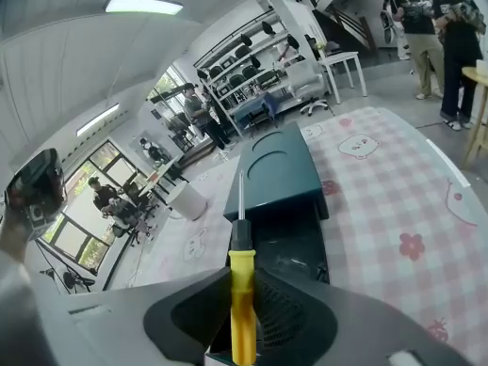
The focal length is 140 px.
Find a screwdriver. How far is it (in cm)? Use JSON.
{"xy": [243, 318], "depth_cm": 8.7}
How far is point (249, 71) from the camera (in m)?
2.180
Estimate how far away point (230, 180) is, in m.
0.439
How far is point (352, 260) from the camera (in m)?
0.140
